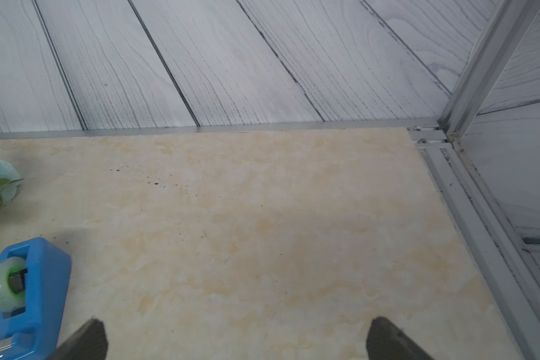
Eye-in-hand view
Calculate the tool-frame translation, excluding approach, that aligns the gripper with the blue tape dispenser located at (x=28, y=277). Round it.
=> left by 9 in, down by 5 in
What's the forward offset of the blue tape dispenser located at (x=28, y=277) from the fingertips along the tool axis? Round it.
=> 5 in
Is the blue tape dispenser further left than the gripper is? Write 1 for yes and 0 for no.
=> 1
